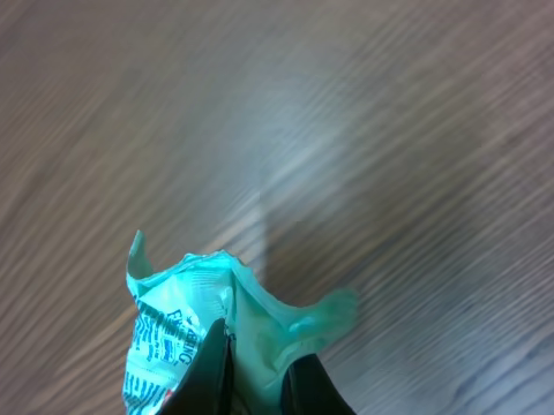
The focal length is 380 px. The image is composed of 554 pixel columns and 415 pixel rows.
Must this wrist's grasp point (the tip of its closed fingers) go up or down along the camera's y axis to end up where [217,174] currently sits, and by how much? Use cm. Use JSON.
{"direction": "up", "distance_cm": 5.6}

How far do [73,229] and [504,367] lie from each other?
291mm

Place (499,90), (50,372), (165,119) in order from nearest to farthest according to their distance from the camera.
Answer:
1. (499,90)
2. (165,119)
3. (50,372)

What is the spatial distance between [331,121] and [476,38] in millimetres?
91

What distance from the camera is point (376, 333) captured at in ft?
0.764

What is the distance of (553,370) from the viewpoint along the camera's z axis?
220 mm

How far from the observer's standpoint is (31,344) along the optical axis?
0.887 feet

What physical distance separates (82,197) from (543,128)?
0.290m

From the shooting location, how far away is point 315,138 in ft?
0.759

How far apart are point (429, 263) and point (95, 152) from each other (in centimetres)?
23.0

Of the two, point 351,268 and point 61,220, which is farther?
point 61,220

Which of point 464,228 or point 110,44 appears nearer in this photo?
point 464,228

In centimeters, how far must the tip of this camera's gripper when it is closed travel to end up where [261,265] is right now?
14.6

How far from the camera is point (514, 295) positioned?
220 mm

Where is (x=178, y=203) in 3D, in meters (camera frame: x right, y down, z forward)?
(-0.066, -0.003, 0.247)

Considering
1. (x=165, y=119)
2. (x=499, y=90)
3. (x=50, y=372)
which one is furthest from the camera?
(x=50, y=372)

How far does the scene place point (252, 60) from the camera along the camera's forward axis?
234mm

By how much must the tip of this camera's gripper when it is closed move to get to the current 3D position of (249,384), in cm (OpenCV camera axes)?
(0.0, 0.2, -1.9)

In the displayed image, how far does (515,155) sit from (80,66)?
281 millimetres

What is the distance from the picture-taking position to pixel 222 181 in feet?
0.792

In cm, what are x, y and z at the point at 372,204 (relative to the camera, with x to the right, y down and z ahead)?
(5.7, -0.2, 22.9)

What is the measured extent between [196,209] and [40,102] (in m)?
0.140

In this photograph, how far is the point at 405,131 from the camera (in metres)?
0.224

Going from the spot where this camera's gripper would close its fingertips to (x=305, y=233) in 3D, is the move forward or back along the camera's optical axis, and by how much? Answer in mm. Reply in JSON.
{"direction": "forward", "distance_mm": 141}

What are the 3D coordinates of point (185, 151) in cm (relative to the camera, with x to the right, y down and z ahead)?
(-6.1, -3.7, 24.4)

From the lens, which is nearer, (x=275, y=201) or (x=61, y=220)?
(x=275, y=201)

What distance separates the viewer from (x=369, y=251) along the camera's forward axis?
23.1cm
